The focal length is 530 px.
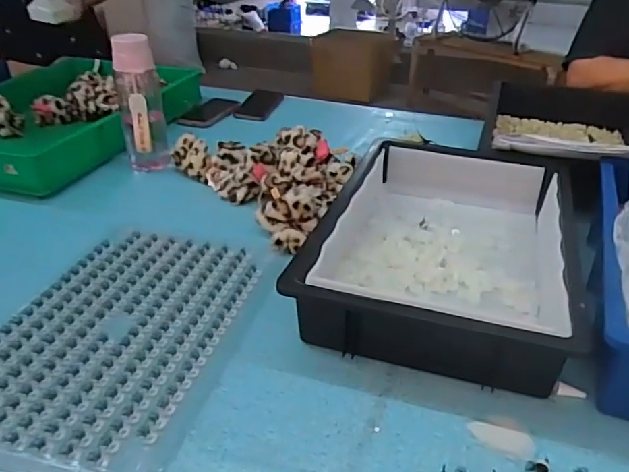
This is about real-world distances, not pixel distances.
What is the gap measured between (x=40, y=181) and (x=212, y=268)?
40.0 centimetres

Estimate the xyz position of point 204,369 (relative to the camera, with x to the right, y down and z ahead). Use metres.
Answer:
(-0.116, 0.142, 0.571)

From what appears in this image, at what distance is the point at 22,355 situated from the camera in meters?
0.588

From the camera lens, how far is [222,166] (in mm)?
931

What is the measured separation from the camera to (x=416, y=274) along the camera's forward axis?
0.685m

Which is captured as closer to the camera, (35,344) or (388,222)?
(35,344)

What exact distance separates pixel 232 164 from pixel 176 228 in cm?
17.8

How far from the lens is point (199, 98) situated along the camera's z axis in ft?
4.175

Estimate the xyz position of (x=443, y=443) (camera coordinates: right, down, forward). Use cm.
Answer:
(12.0, 19.4, 48.8)

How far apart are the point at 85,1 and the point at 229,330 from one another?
1695 mm

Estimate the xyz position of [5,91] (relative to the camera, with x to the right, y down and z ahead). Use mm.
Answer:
(-667, -313, 1188)

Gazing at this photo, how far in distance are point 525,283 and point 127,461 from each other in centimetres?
49.7

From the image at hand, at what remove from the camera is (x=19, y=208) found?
106.2 centimetres

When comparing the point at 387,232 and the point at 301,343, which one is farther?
the point at 387,232

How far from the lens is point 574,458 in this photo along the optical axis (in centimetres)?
46.9

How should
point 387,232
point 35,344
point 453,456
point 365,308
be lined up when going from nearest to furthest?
point 453,456
point 365,308
point 35,344
point 387,232

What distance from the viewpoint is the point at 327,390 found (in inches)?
21.67

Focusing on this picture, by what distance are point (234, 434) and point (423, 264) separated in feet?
1.083

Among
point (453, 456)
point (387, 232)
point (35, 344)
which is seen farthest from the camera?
point (387, 232)

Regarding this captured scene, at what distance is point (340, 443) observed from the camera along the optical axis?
1.606ft

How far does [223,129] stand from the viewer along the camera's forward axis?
45.64 inches

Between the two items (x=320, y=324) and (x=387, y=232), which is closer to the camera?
(x=320, y=324)

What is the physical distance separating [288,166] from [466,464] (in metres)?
0.554
